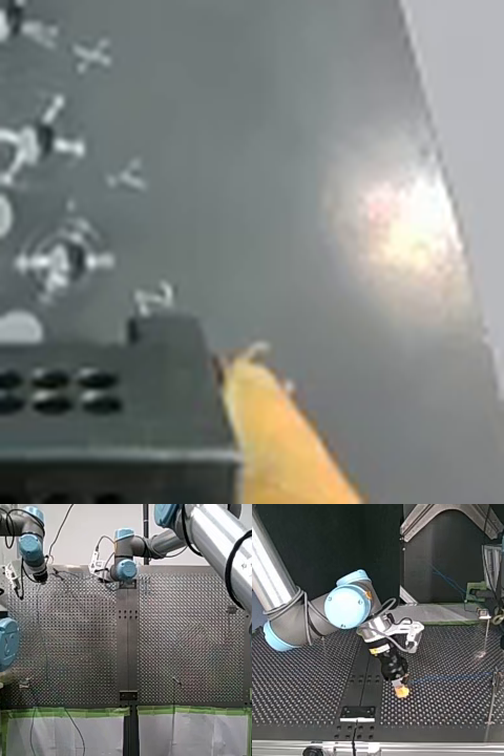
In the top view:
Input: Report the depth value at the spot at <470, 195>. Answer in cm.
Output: 26.9 cm
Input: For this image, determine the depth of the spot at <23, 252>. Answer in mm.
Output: 247 mm
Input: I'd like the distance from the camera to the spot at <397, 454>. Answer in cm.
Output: 26.1 cm
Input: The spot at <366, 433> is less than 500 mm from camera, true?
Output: Yep
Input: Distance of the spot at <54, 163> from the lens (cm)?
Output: 24.8 cm
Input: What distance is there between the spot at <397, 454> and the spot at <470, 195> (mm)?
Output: 44 mm
